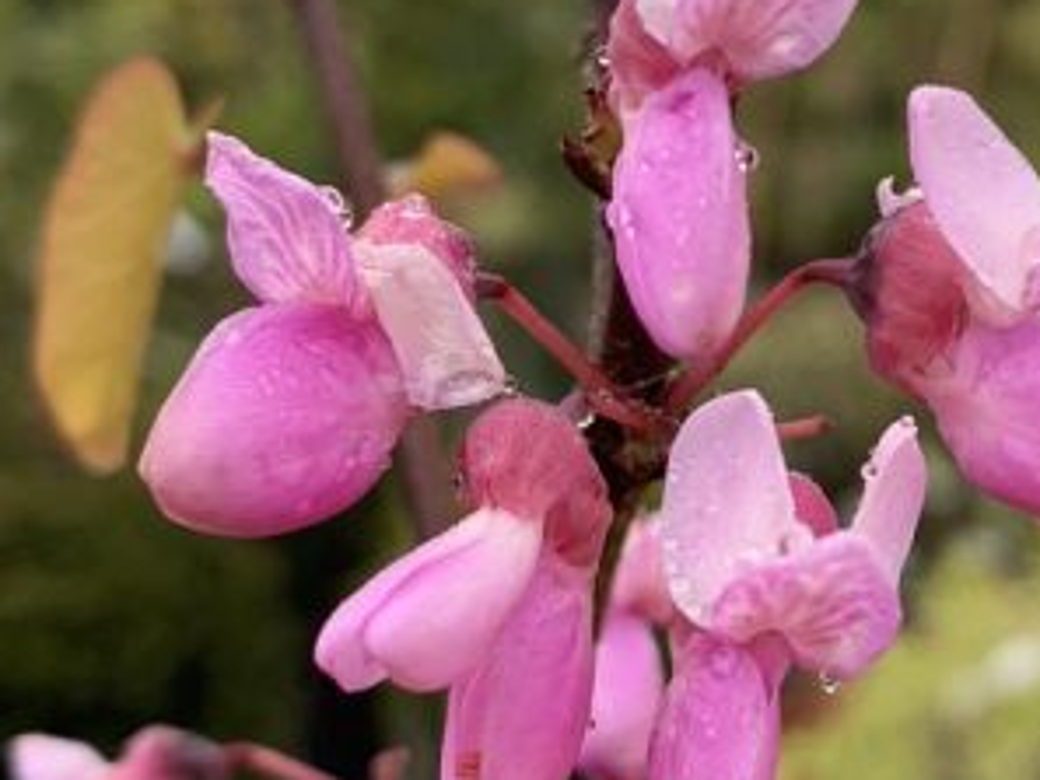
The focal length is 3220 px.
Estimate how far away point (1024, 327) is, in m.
0.112
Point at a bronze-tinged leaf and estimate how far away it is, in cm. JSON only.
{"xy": [106, 257], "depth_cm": 13.4}
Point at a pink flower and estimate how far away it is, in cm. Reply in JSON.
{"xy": [709, 40], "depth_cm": 10.9}
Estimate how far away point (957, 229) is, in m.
0.111
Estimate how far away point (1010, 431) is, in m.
0.112
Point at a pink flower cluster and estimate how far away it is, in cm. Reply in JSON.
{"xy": [537, 459], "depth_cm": 11.1}
